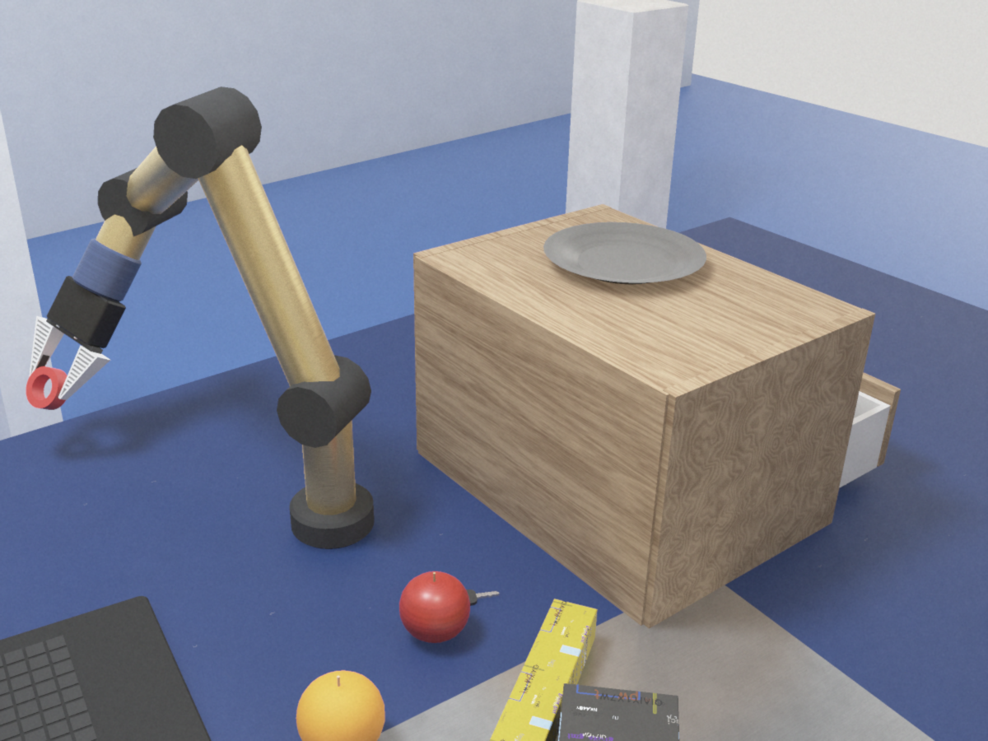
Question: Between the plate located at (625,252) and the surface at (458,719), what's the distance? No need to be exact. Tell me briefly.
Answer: Just about 57 cm.

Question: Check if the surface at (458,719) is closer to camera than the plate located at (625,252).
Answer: Yep

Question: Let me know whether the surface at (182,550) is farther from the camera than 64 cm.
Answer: Yep

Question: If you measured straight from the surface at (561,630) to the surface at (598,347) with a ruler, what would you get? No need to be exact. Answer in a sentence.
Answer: It's about 28 cm.

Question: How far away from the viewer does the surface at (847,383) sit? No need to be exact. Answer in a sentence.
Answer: The surface at (847,383) sits about 114 cm away.

